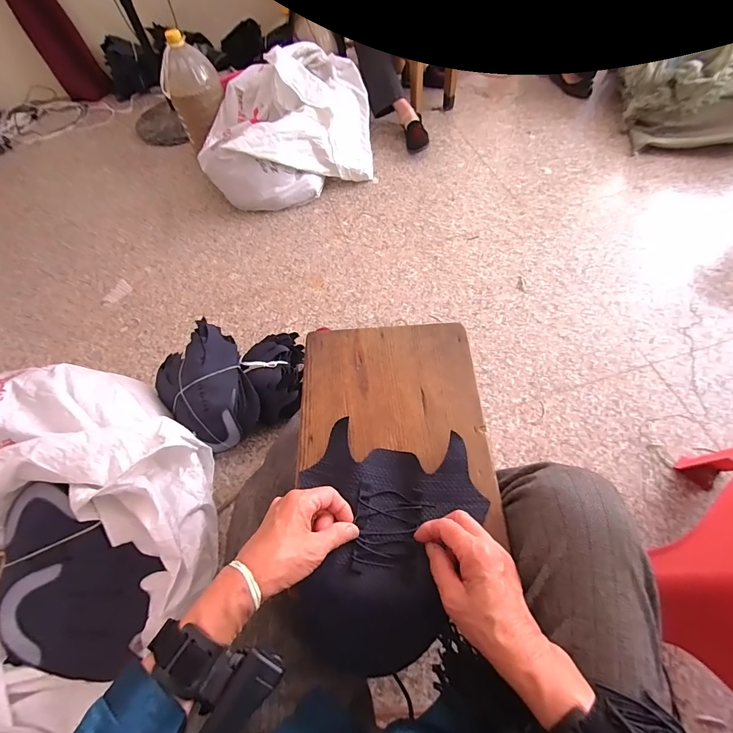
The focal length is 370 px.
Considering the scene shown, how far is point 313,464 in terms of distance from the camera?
44.9 cm

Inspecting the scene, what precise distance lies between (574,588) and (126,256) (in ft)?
4.714

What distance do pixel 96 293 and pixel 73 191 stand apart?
58.0cm

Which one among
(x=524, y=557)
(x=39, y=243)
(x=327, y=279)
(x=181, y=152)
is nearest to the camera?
(x=524, y=557)

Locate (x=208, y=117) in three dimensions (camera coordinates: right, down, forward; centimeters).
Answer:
(-57.9, -91.1, 136.5)

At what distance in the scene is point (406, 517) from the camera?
1.332 ft

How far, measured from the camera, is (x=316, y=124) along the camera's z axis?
4.027 feet

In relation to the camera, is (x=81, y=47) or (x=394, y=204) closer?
(x=394, y=204)

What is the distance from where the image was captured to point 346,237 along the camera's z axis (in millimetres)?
1238

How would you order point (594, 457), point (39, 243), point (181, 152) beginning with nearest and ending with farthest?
point (594, 457)
point (39, 243)
point (181, 152)

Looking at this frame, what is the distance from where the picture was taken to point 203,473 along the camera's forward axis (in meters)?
0.753

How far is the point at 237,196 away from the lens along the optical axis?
1274 millimetres

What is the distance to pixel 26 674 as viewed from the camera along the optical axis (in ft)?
1.928

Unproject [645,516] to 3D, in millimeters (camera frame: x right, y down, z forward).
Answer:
(561, 303, 752)

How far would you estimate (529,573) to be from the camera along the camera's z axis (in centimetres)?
34.7

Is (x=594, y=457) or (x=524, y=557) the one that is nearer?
(x=524, y=557)

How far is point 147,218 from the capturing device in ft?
4.337

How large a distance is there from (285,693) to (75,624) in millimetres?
458

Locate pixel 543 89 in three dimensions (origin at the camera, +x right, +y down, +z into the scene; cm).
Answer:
(76.3, -119.2, 160.8)

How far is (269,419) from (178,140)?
4.517 feet

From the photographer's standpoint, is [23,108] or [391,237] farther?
[23,108]

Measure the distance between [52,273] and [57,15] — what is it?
1254 millimetres

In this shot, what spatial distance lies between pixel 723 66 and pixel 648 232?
64.0 cm
